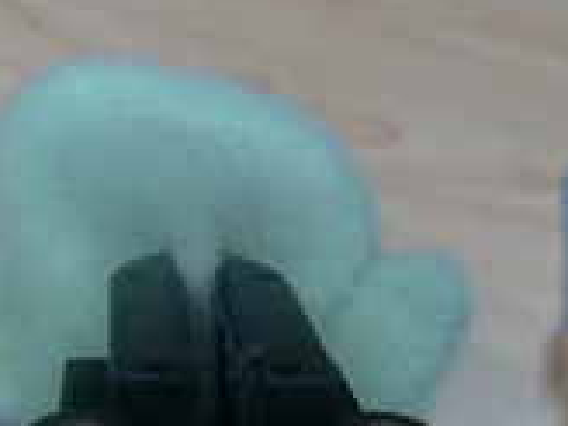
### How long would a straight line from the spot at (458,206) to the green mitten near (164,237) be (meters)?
0.157 m

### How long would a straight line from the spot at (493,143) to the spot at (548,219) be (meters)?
0.029 m

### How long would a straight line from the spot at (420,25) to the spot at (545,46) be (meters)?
0.041 m

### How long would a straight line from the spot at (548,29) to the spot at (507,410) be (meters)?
0.140 m

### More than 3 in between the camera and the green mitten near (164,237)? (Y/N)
Y

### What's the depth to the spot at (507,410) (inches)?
Approximately 8.2 in.

